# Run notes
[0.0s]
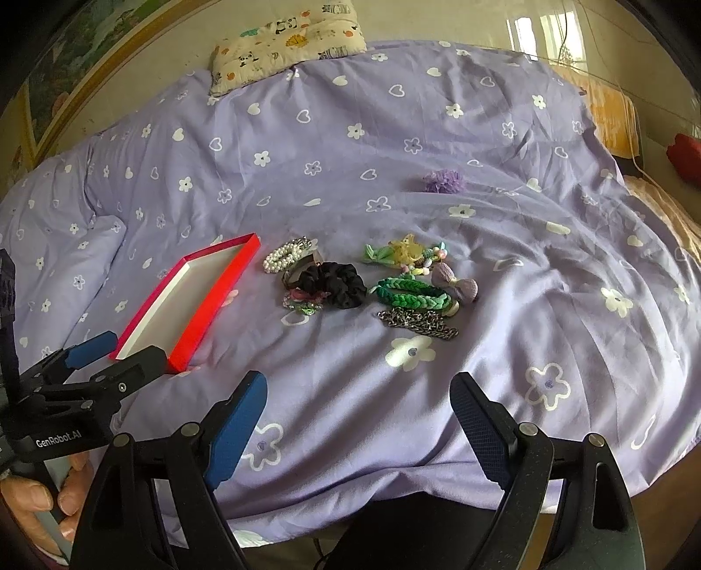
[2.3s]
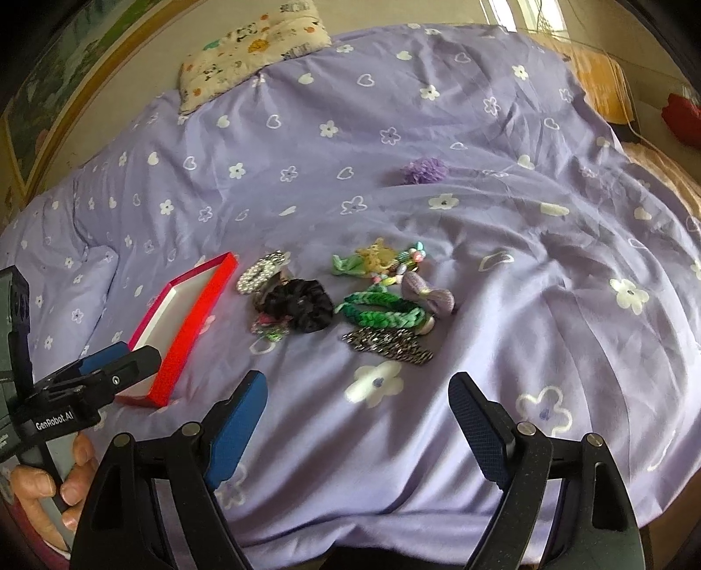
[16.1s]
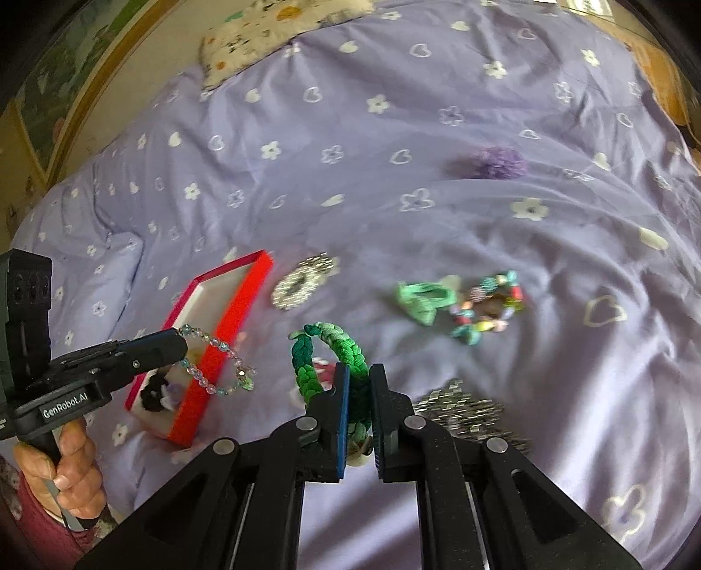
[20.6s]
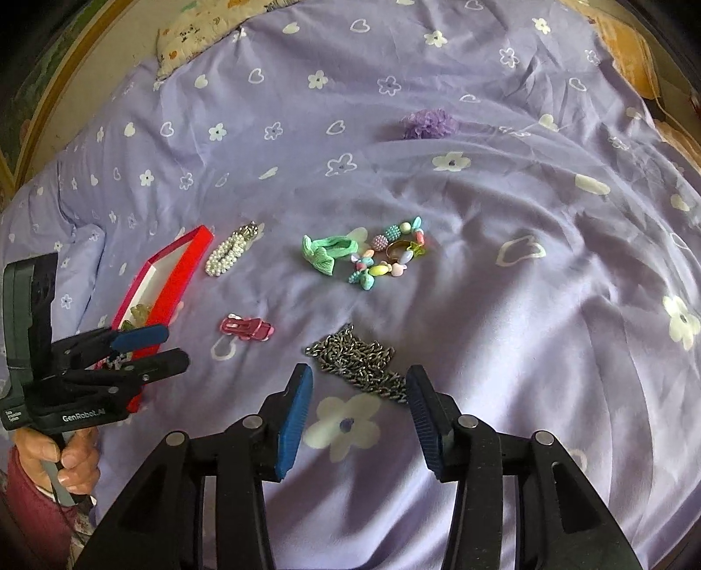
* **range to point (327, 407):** 5.7 inches.
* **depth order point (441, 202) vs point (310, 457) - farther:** Point (441, 202).
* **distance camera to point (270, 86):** 16.0 inches.
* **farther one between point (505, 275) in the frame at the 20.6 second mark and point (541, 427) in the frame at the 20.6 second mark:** Point (505, 275) in the frame at the 20.6 second mark.
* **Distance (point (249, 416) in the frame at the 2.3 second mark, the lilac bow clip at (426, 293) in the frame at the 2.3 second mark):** 6.0 inches.
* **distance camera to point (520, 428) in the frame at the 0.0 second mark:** 2.7 inches.
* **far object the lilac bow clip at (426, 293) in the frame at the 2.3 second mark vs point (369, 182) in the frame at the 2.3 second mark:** Point (369, 182) in the frame at the 2.3 second mark.
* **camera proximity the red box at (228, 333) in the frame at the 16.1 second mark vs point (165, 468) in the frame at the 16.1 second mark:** Point (165, 468) in the frame at the 16.1 second mark.
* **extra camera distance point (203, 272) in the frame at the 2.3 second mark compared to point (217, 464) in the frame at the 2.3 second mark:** 15.7 inches.
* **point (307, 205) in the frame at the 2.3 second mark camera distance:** 18.4 inches.
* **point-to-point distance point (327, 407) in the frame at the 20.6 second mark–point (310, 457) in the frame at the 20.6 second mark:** 1.2 inches.
